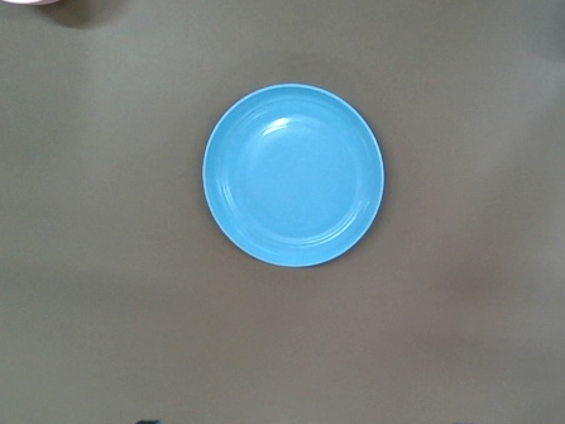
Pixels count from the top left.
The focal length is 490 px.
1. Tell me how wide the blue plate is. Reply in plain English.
About 198 mm.
